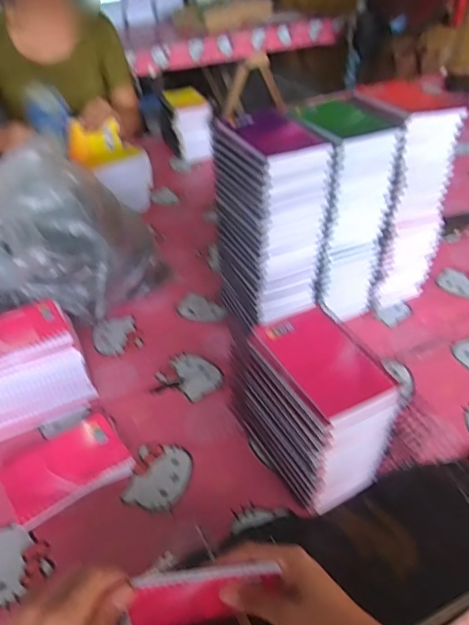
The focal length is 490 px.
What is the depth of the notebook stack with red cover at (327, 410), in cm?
52.3
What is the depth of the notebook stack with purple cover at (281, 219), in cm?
66.4
